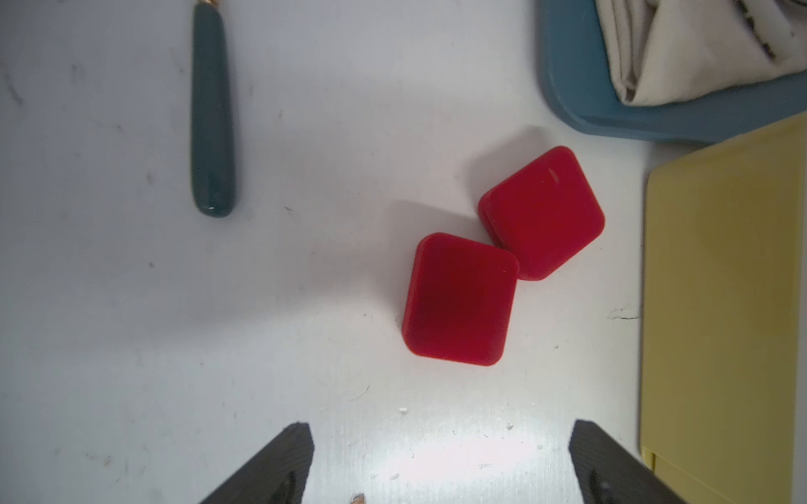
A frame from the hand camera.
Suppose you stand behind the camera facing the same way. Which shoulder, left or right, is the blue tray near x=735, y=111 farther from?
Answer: Left
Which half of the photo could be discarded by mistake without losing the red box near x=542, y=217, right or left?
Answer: Left
